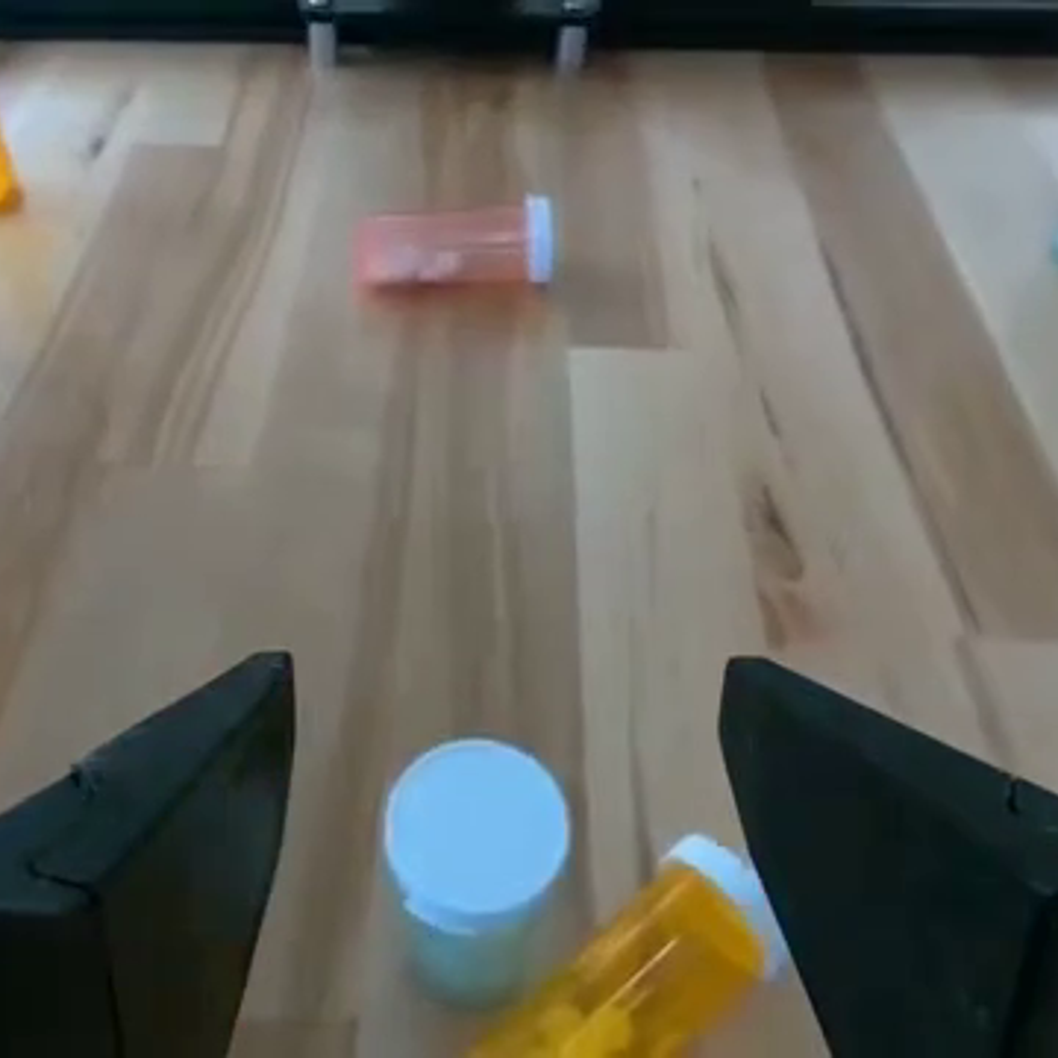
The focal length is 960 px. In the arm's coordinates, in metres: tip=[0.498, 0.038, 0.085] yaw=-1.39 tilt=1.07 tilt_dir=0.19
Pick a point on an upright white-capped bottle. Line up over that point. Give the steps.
Upright white-capped bottle: pixel (474, 853)
Where the gripper would land: (518, 833)
Gap right in the picture ≈ -0.006 m
Gap up in the picture ≈ -0.003 m
Picture right, in the arm's axes = (cos(yaw), sin(yaw)) = (cos(-1.39), sin(-1.39)) = (0.180, -0.984)
Picture up, in the arm's axes = (-sin(yaw), cos(yaw)) = (0.984, 0.180)
Move = gap right × picture right + gap up × picture up = -0.006 × (0.180, -0.984) + (-0.003) × (0.984, 0.180) = (-0.004, 0.005) m
New position = tip + move = (0.498, 0.038) + (-0.004, 0.005) = (0.494, 0.043) m
Length of the move = √((-0.004)² + 0.005²) = 0.006 m
Lined up before the move (within 0.02 m)? 0.006 < 0.02, so yes
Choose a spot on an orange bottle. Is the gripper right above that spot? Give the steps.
Orange bottle: pixel (630, 956)
Where the gripper would land: (518, 833)
Gap right in the picture ≈ 0.022 m
Gap up in the picture ≈ -0.003 m
Picture right, in the arm's axes = (cos(yaw), sin(yaw)) = (cos(-1.39), sin(-1.39)) = (0.180, -0.984)
Picture up, in the arm's axes = (-sin(yaw), cos(yaw)) = (0.984, 0.180)
Move = gap right × picture right + gap up × picture up = 0.022 × (0.180, -0.984) + (-0.003) × (0.984, 0.180) = (0.001, -0.022) m
New position = tip + move = (0.498, 0.038) + (0.001, -0.022) = (0.499, 0.016) m
Length of the move = √(0.001² + (-0.022)²) = 0.022 m
Lined up (within 0.02 m)? 0.022 ≥ 0.02, so no
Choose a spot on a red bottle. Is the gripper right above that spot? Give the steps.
Red bottle: pixel (451, 248)
Where the gripper would land: (518, 833)
Gap right in the picture ≈ -0.009 m
Gap up in the picture ≈ 0.216 m
Picture right, in the arm's axes = (cos(yaw), sin(yaw)) = (cos(-1.39), sin(-1.39)) = (0.180, -0.984)
Picture up, in the arm's axes = (-sin(yaw), cos(yaw)) = (0.984, 0.180)
Move = gap right × picture right + gap up × picture up = -0.009 × (0.180, -0.984) + 0.216 × (0.984, 0.180) = (0.211, 0.048) m
New position = tip + move = (0.498, 0.038) + (0.211, 0.048) = (0.709, 0.086) m
Length of the move = √(0.211² + 0.048²) = 0.216 m
Lined up (within 0.02 m)? 0.216 ≥ 0.02, so no
